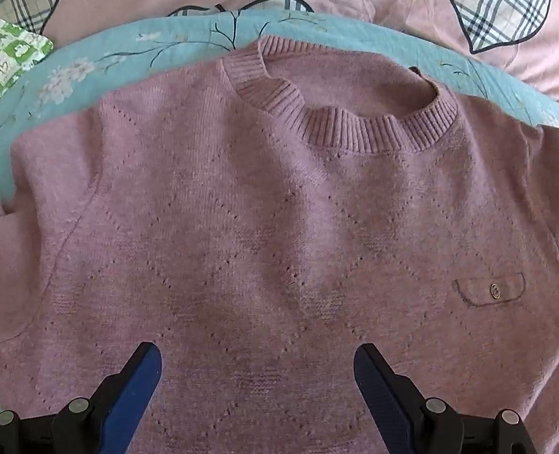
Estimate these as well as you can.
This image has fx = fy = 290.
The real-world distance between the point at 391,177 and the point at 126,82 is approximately 260 mm.
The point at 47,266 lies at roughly 136 mm from the camera.
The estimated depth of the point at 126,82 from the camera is 239 mm.
